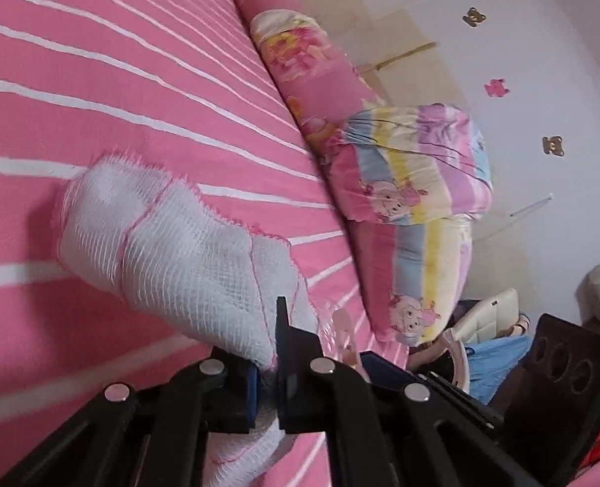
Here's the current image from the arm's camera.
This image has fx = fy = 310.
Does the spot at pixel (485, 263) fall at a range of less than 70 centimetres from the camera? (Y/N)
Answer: N
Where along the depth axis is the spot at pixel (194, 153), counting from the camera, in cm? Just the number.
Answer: 30
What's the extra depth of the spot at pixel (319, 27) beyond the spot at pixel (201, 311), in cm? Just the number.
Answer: 66
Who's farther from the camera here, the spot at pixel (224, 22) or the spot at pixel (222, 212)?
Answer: spot at pixel (224, 22)
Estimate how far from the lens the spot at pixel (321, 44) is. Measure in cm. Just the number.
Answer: 71
